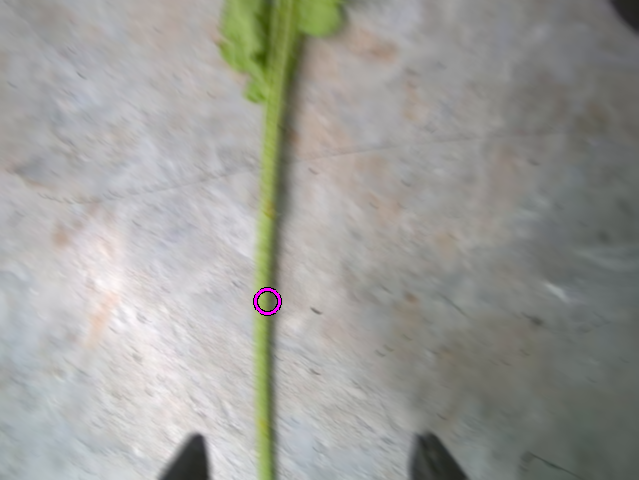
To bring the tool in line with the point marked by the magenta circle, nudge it left.
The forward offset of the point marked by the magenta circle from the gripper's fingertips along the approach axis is 9.7 centimetres.
